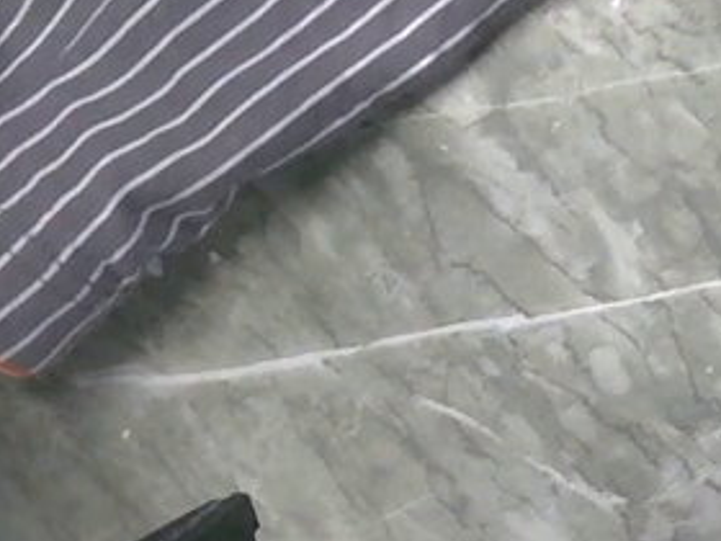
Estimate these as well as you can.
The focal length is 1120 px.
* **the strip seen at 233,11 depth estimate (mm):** 211
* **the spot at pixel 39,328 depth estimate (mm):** 223
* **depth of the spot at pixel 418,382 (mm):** 225
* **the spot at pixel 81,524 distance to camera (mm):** 256
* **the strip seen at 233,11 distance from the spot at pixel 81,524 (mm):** 118
